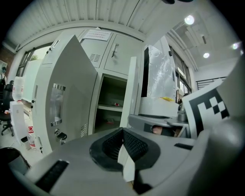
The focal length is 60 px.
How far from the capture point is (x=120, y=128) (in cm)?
10.2

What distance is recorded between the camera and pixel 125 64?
0.393 metres

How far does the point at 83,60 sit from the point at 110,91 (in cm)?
55.4

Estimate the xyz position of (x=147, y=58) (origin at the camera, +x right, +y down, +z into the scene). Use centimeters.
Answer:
(27.2, -43.3, 52.5)

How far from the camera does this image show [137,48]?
0.431 metres

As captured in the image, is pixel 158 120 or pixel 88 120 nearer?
pixel 158 120

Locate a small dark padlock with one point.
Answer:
[60, 135]

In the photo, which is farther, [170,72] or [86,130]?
[170,72]

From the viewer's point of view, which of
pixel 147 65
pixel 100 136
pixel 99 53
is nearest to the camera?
pixel 100 136

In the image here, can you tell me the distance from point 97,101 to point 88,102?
2.16 inches

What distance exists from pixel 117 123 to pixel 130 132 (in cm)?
66.3

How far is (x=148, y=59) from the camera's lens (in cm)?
51.0

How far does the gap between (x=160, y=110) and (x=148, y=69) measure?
0.399 meters

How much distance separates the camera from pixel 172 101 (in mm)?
456

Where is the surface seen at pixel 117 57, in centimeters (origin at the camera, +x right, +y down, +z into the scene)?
(-3.3, -30.9, 37.7)

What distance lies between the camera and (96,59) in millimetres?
334

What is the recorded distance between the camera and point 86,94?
0.861 ft

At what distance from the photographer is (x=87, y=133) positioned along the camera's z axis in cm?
30.6
